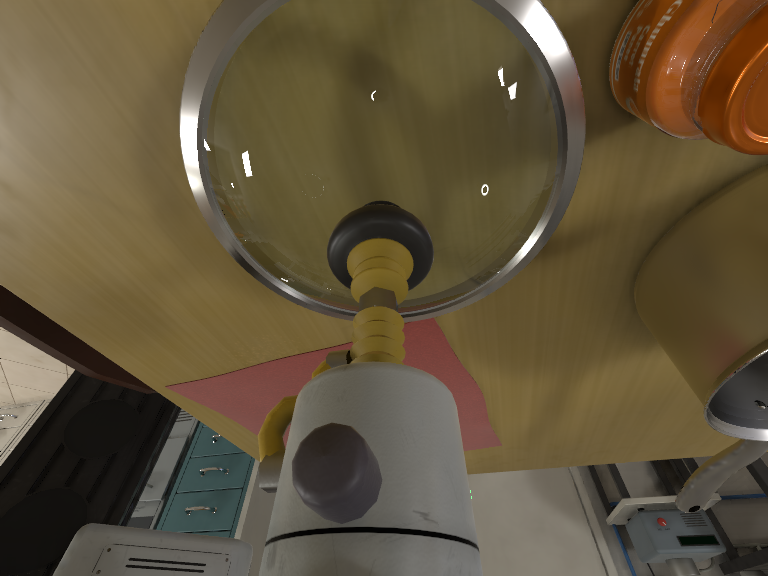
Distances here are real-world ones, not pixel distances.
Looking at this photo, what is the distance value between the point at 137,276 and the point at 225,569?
0.570 metres

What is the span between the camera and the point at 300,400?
0.074 m

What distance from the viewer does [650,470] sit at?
145.1 centimetres

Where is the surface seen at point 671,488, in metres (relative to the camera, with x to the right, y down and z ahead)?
(1.172, 0.818, 1.361)

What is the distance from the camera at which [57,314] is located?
0.933 ft

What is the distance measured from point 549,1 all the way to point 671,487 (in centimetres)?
189.4

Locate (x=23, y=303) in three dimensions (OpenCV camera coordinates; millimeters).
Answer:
(-396, 17, 366)

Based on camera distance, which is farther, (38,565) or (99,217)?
(38,565)

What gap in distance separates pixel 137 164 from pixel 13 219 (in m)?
0.108

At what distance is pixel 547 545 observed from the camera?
136.8 cm

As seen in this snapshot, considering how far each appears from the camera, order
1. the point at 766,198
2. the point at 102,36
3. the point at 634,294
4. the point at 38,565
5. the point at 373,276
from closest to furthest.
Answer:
1. the point at 373,276
2. the point at 102,36
3. the point at 766,198
4. the point at 634,294
5. the point at 38,565

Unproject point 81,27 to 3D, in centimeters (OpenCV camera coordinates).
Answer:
(-13.5, -11.6, 14.9)

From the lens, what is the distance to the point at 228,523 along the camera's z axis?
47.19 inches

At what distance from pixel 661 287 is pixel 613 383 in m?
0.179

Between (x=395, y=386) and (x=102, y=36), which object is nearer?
(x=395, y=386)

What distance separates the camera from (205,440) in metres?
1.469

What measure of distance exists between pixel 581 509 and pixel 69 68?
1915 mm

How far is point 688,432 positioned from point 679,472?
1.373m

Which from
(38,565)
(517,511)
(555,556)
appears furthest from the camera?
(517,511)

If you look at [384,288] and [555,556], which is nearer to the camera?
[384,288]

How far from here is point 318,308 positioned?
209 millimetres

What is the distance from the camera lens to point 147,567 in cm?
51.2

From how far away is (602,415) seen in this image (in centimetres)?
40.5
